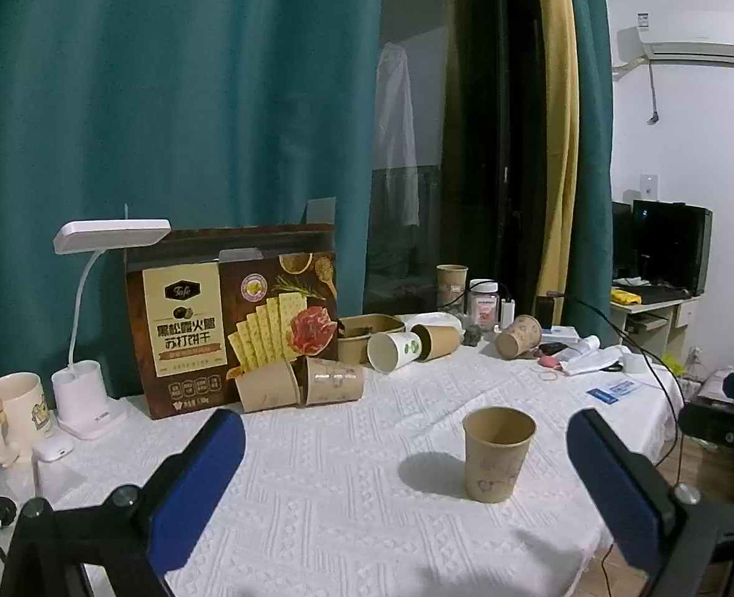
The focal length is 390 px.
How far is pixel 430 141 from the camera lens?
1492 mm

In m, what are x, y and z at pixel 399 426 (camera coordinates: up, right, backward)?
(-0.173, 0.042, -0.499)

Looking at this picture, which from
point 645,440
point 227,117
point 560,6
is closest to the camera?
point 645,440

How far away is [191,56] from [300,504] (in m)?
0.655

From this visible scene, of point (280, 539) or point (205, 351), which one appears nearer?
point (280, 539)

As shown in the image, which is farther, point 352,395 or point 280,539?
point 352,395

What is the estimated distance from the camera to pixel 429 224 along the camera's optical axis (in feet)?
5.114

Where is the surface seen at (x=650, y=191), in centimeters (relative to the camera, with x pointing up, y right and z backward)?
(60.7, 155.7, -164.6)

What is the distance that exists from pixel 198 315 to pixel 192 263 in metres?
0.071

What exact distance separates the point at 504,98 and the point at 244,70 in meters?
1.029

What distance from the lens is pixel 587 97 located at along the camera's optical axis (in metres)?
1.039

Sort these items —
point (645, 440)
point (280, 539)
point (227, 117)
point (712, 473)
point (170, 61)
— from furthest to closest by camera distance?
point (712, 473) → point (227, 117) → point (170, 61) → point (645, 440) → point (280, 539)

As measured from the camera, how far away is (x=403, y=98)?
5.084ft

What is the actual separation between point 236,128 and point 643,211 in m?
1.970

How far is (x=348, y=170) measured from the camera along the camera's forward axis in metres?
0.679

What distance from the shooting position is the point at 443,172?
146.5 cm

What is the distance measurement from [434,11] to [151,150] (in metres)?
1.436

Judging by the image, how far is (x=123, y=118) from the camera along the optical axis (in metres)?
0.457

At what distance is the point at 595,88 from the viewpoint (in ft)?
3.371

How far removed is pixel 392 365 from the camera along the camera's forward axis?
65.9 cm

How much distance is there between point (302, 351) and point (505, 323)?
1.464 feet

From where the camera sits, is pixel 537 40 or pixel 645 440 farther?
pixel 537 40

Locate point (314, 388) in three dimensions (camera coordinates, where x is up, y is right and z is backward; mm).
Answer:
(-126, -75, -530)
